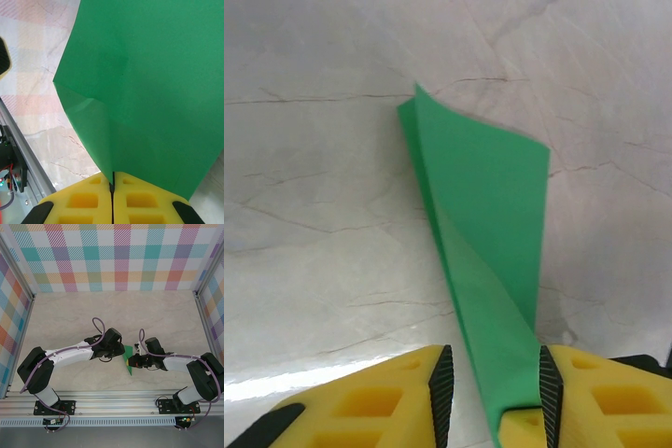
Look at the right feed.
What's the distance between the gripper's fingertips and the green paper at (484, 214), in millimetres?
94
